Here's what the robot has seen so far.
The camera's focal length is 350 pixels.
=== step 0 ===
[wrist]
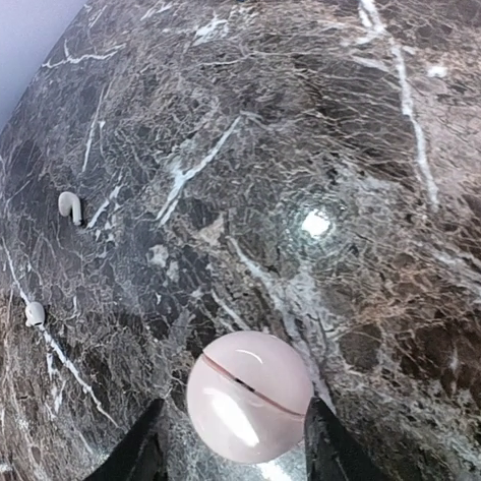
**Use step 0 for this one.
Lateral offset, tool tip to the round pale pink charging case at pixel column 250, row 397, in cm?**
0.5 centimeters right

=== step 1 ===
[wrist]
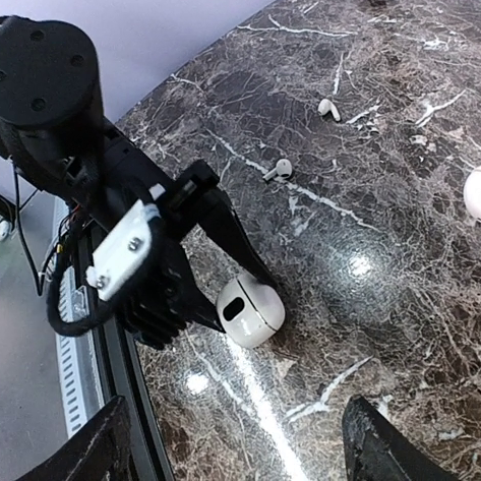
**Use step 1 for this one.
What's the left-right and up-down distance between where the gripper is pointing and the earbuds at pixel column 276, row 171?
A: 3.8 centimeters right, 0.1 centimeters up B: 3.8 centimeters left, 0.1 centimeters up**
A: 3.8 centimeters right, 0.1 centimeters up

